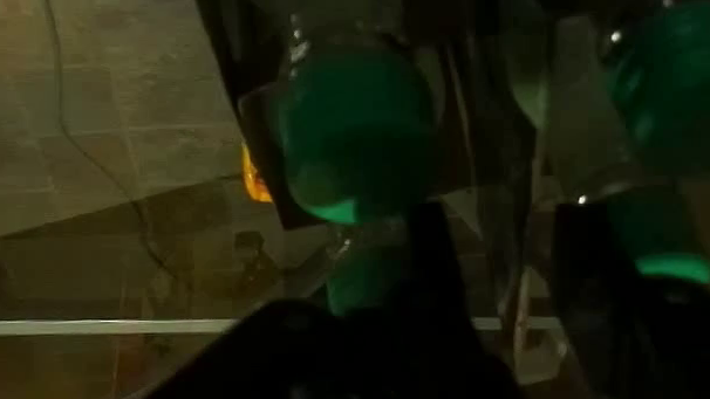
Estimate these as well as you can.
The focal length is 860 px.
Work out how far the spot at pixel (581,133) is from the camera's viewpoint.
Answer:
6.4 in
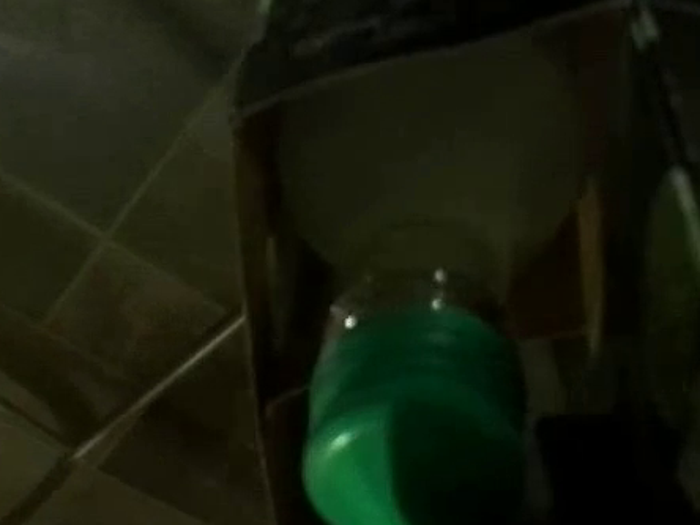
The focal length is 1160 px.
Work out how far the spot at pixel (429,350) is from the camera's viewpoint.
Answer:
5.6 in
